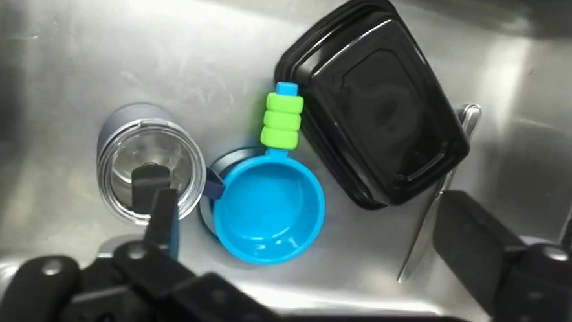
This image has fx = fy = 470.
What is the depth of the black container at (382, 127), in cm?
49.1
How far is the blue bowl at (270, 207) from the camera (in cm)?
47.4
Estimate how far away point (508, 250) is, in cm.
12.5
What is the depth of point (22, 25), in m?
0.428
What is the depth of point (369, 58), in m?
0.455
